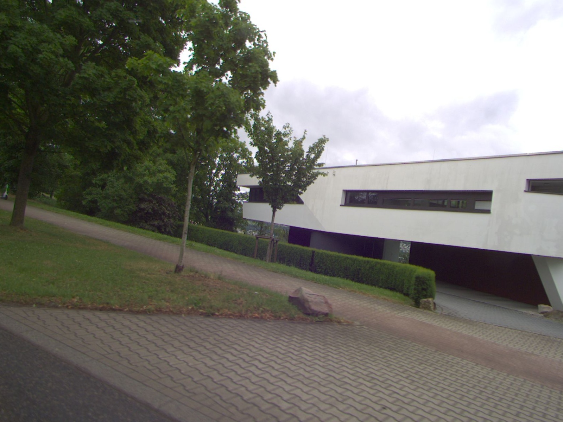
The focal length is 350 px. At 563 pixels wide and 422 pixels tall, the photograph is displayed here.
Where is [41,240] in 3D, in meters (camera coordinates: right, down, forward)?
(-6.03, 0.71, 9.10)

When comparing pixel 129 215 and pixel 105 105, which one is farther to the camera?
pixel 129 215

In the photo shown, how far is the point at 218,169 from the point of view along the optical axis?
43495mm

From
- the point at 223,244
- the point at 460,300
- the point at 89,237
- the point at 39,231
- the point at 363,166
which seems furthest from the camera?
the point at 223,244

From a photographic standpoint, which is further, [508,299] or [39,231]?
[508,299]

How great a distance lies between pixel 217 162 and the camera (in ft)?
144

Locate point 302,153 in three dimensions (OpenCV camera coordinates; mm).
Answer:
(838, -2122, 13487)

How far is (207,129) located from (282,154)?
8.69m

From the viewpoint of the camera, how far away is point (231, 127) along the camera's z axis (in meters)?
6.89

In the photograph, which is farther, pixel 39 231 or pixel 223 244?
pixel 223 244

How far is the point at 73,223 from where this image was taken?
17326 millimetres

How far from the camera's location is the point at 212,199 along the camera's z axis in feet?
134

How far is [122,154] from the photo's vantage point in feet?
33.1

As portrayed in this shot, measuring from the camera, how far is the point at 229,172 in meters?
41.3

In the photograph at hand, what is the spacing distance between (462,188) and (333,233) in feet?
32.9

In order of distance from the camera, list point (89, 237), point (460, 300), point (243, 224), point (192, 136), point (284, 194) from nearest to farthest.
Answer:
point (192, 136)
point (89, 237)
point (284, 194)
point (460, 300)
point (243, 224)

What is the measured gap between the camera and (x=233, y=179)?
43344 mm

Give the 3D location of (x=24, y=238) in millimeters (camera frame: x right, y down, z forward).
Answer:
(-6332, 672, 8944)

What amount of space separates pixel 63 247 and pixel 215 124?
15.9 feet

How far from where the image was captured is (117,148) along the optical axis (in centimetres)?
981

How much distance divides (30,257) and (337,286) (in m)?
7.14

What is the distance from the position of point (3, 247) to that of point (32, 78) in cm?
348

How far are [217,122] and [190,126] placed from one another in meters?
0.74
